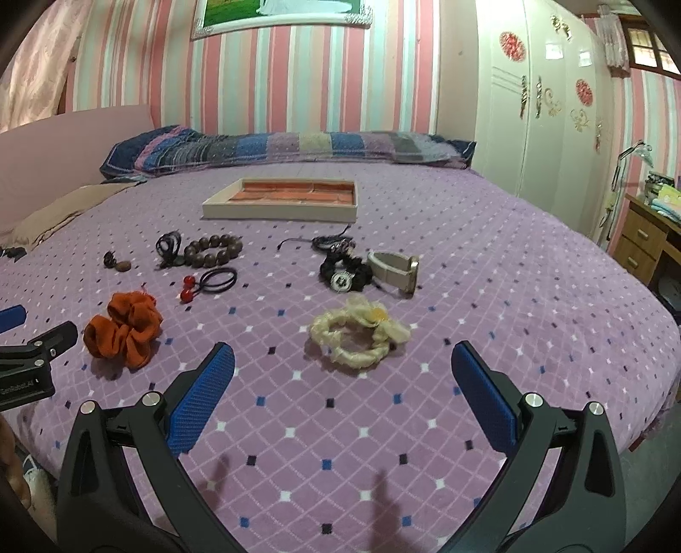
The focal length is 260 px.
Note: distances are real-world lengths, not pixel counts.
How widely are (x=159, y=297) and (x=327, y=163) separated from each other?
106.0 cm

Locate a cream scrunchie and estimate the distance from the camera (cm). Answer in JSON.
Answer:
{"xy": [357, 335], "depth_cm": 23.7}

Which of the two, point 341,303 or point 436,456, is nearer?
point 436,456

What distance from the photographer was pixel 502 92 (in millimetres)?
1059

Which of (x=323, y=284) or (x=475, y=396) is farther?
(x=323, y=284)

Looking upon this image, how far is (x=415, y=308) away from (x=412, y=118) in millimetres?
1902

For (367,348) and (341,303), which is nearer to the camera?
(367,348)

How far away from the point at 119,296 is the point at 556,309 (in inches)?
20.61

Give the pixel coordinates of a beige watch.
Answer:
(395, 267)

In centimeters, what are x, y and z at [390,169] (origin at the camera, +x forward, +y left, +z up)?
(110.7, -22.9, 45.8)

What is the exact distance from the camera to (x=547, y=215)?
0.69 metres

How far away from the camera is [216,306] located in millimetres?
262

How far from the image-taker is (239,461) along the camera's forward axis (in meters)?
0.14

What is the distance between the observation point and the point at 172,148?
3.933ft

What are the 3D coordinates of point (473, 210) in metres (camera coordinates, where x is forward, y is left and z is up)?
(0.625, -0.357, 0.160)

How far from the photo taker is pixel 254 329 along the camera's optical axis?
0.24m

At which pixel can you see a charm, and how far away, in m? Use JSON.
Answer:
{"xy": [344, 276], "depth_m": 0.301}

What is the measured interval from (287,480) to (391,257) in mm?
288

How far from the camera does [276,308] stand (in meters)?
0.27

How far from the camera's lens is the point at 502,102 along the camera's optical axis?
1.09 metres
